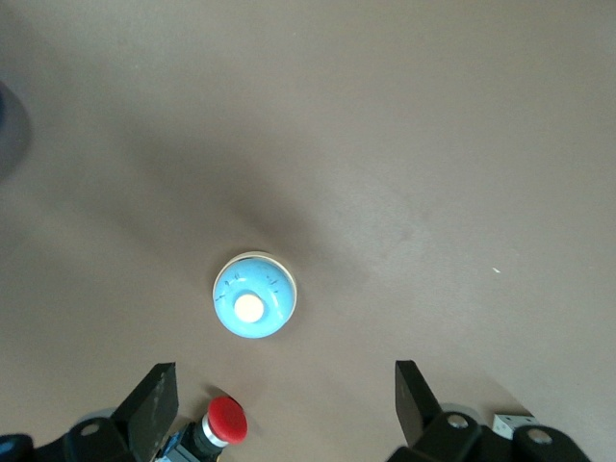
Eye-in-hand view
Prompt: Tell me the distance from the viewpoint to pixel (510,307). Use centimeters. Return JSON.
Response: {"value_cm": 30.4}

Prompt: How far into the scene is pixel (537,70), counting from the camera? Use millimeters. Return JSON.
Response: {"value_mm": 279}

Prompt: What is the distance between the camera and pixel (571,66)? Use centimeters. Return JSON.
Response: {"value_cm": 27.9}

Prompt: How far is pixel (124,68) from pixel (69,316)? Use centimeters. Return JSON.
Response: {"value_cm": 19.5}

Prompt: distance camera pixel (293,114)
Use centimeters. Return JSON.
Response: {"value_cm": 27.7}

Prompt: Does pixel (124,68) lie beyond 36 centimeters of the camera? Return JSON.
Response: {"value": false}

